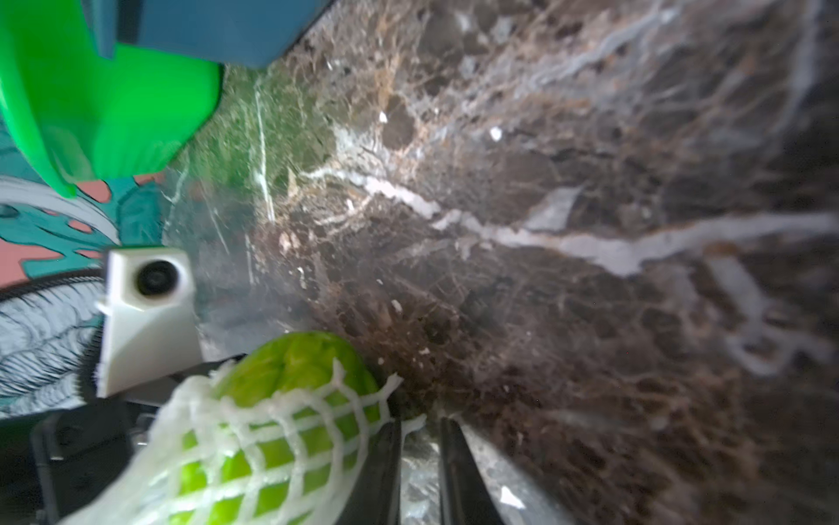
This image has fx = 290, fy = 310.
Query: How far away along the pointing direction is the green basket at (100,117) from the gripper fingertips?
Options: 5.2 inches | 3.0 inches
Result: 5.2 inches
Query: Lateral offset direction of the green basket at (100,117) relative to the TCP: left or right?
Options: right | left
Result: left
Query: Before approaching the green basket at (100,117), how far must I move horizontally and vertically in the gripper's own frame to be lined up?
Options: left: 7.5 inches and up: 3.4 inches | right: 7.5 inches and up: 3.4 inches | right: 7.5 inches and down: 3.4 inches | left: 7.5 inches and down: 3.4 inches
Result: left: 7.5 inches and up: 3.4 inches
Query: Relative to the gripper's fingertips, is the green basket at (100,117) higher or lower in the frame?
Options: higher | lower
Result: higher
